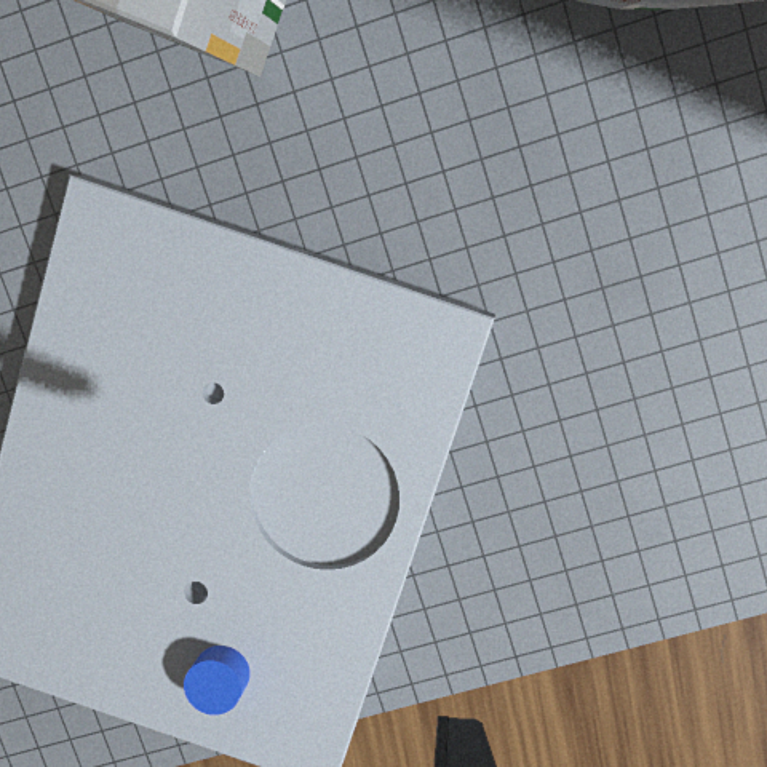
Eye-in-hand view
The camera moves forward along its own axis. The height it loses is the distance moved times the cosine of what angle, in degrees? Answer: 13 deg.
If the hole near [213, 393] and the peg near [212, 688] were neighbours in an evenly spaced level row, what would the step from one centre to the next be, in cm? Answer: 6.9 cm.
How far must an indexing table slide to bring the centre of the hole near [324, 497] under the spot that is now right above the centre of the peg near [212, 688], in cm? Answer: 5.1 cm.
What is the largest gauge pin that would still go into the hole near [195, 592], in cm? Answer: 0.6 cm.
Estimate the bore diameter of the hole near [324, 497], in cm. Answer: 3.5 cm.
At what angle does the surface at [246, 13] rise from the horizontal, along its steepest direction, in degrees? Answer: 90 deg.
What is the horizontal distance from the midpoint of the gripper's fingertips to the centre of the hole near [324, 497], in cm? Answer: 1.1 cm.
